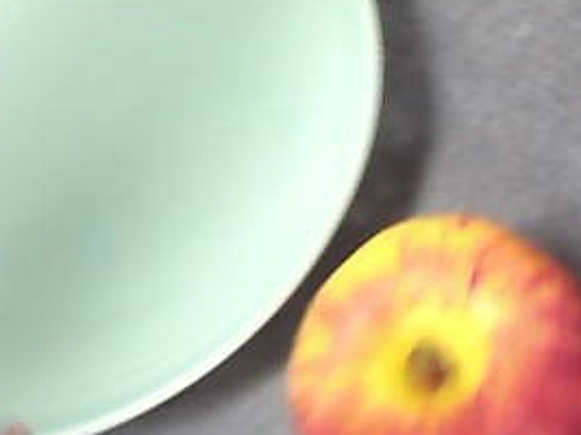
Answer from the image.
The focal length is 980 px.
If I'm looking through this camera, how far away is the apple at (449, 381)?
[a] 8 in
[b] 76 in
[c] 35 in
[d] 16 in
[a] 8 in
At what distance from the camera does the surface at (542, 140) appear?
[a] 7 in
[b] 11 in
[b] 11 in
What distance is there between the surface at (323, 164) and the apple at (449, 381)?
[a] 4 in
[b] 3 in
[a] 4 in
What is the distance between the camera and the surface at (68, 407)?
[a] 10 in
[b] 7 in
[a] 10 in
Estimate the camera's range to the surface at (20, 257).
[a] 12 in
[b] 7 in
[a] 12 in
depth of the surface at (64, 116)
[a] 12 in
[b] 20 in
[a] 12 in
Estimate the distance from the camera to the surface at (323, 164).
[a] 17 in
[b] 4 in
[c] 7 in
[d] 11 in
[d] 11 in
